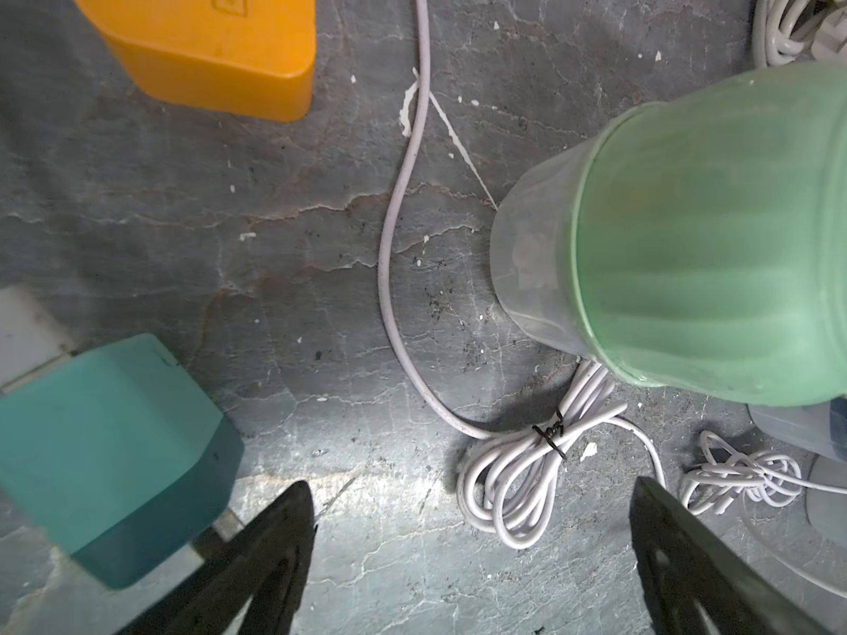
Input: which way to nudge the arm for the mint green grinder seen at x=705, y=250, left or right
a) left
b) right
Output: b
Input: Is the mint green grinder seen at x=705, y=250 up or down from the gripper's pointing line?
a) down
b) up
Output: b
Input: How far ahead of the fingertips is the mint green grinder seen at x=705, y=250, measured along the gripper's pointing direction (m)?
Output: 0.010 m
